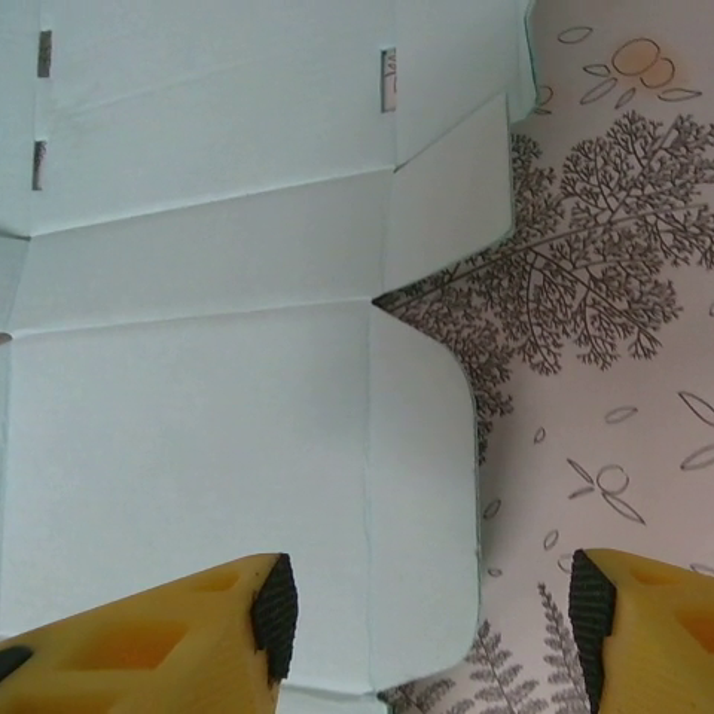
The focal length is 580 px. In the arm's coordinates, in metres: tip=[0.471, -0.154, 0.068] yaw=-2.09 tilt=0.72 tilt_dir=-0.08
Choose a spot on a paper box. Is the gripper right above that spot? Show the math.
Paper box: pixel (214, 372)
Spot straight below the gripper: (505, 542)
Error right in the image ≈ -0.088 m
Error up in the image ≈ 0.049 m
Image right, in the arm's axes = (cos(yaw), sin(yaw)) = (cos(-2.09), sin(-2.09)) = (-0.496, -0.868)
Image up, in the arm's axes = (-sin(yaw), cos(yaw)) = (0.868, -0.496)
Move = error right * image right + error up * image up = -0.088 * (-0.496, -0.868) + 0.049 * (0.868, -0.496) = (0.086, 0.052) m
New position = tip + move = (0.471, -0.154) + (0.086, 0.052) = (0.557, -0.102) m
Distance to move = sqrt(0.086^2 + 0.052^2) = 0.100 m
Lined up (within 0.02 m)? 0.100 >= 0.02, so no
